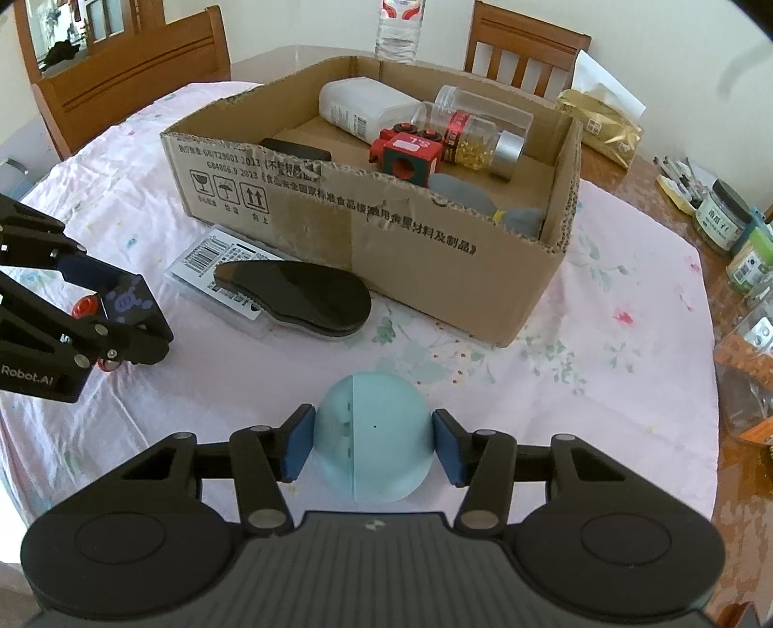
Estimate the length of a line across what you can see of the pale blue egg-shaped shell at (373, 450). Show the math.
True size ≈ 5.2 cm
Edges: (373, 371), (373, 503)
Size in pixels = 503 - 371 = 132 px
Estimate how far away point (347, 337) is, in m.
0.194
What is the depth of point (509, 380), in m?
0.185
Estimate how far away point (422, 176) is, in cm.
23.3
